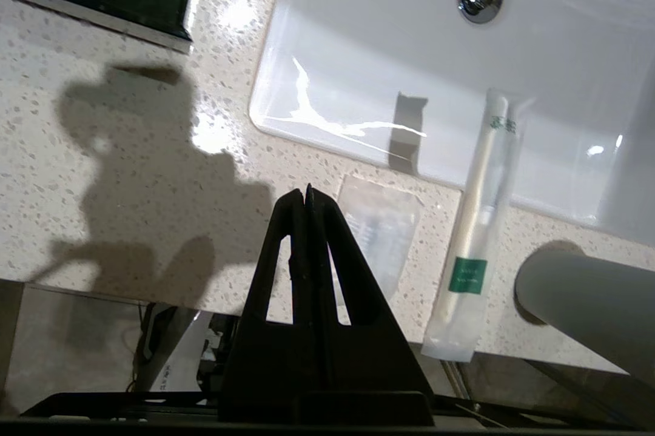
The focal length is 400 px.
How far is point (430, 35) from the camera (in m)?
0.41
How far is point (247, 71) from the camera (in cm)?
25.3
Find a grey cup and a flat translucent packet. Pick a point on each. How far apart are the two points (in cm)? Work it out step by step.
Grey cup: at (593, 303), depth ≈ 26.9 cm
Flat translucent packet: at (381, 234), depth ≈ 29.2 cm
Gap in the image plane ≈ 14.9 cm
Depth gap = 29.2 − 26.9 = 2.3 cm
Total distance = √(gap in the image plane² + depth gap²) = √(14.9² + 2.3²) = 15.1 cm
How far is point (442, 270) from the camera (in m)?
0.32
